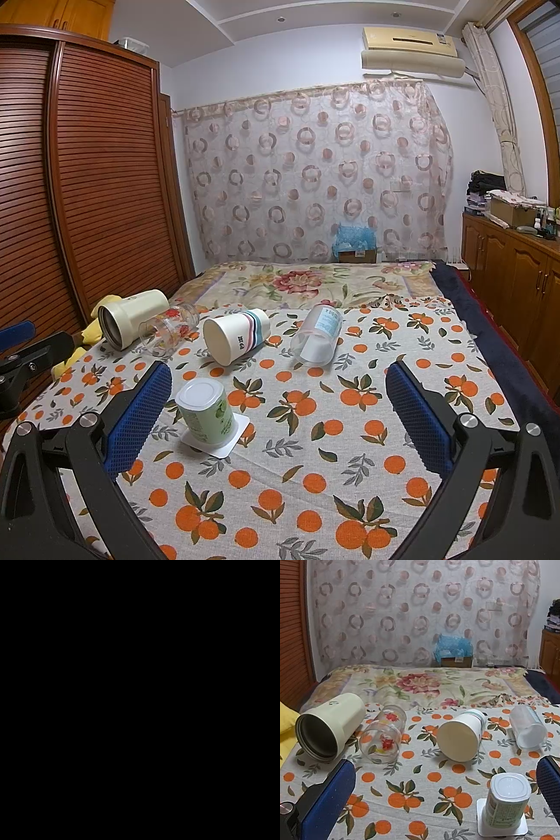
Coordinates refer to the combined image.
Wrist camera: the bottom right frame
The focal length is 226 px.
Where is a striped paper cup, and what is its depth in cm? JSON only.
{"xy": [461, 735], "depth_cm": 33.7}
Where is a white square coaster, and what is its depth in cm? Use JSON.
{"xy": [486, 831], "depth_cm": 23.4}
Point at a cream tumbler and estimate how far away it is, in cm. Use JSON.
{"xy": [329, 729], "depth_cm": 30.0}
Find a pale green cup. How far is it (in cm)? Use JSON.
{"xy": [507, 799], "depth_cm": 21.3}
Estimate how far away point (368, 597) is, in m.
1.947
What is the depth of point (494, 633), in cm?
220.3
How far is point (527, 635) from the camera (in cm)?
226.2
